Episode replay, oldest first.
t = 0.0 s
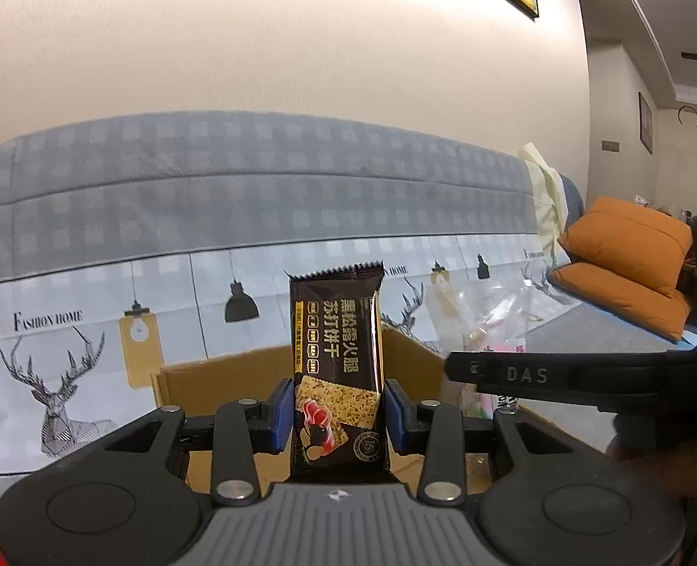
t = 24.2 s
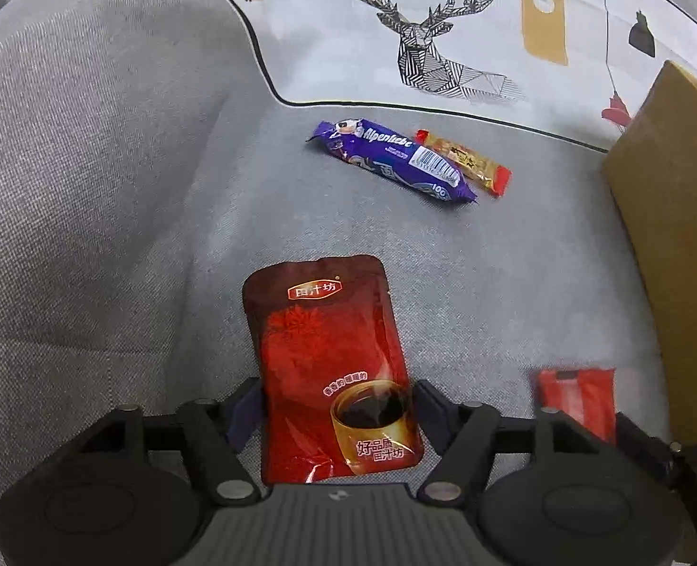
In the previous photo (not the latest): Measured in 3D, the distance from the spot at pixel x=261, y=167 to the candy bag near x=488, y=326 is 20.0 inches.
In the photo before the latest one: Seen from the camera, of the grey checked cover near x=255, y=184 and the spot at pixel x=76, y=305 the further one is the grey checked cover near x=255, y=184.
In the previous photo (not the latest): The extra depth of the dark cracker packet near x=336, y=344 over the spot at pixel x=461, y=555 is 4.0 inches.
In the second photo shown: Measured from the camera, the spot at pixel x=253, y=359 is 6.5 inches away.
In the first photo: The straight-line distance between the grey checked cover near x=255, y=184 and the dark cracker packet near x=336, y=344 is 20.1 inches.
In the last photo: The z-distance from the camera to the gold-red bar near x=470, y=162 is 8.6 inches.
